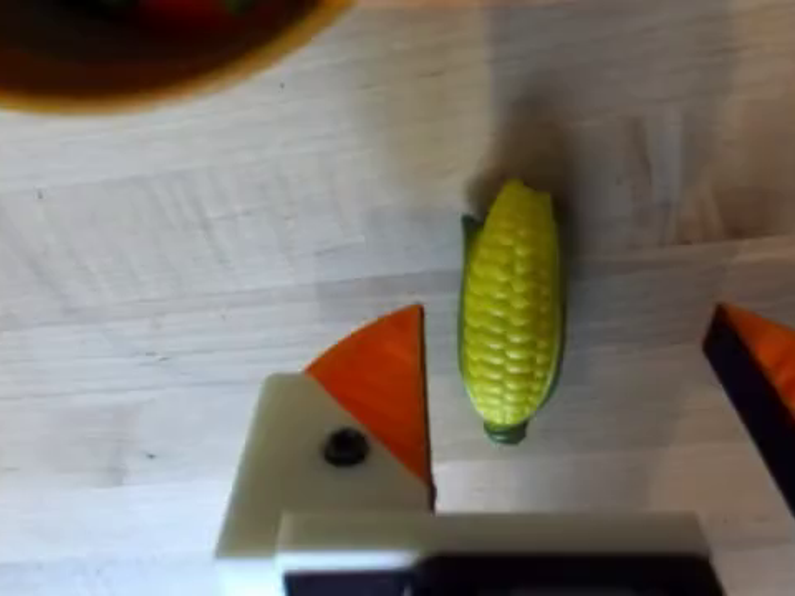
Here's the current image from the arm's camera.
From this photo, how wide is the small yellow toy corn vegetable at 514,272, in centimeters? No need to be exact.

approx. 3 cm

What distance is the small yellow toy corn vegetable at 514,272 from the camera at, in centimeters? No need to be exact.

approx. 18 cm

